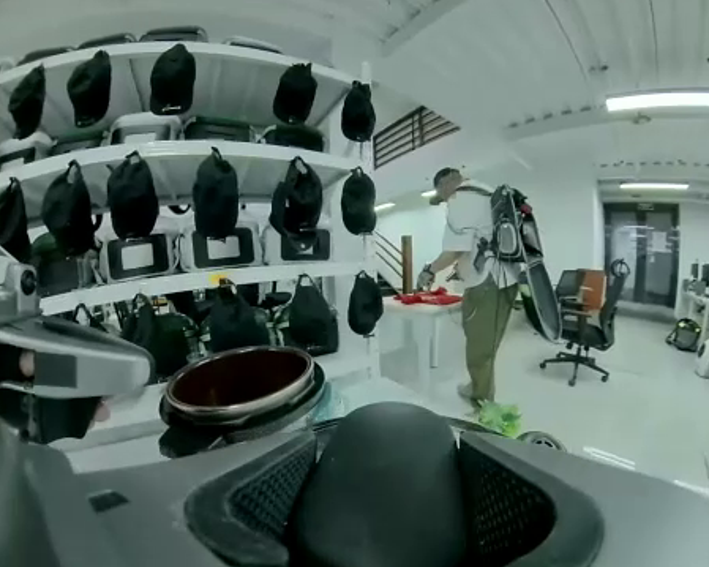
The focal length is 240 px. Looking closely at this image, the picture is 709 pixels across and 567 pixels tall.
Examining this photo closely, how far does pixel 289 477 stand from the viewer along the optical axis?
0.077m

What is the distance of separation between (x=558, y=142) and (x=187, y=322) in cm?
421.1

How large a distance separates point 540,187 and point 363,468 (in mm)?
4498

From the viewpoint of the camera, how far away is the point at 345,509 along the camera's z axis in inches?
2.67

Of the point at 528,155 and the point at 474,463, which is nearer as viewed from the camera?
the point at 474,463

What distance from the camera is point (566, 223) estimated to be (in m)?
2.793

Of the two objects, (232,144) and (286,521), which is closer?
(286,521)

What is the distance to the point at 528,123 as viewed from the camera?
7.553 ft

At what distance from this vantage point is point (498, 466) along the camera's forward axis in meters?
0.059

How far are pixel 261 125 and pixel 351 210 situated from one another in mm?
868

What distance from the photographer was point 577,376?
1500 mm

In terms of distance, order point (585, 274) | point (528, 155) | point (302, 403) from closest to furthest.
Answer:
point (302, 403) < point (585, 274) < point (528, 155)

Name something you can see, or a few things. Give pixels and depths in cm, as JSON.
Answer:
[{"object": "black pressure cooker pot", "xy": [243, 381], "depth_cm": 40.5}]

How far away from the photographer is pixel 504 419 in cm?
34.8

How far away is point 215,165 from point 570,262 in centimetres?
420.8

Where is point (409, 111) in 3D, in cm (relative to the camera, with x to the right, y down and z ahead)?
(94.1, -328.1, 400.1)

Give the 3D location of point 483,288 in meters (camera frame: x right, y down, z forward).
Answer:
(0.701, 0.012, 1.180)

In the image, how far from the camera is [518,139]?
2.475 m
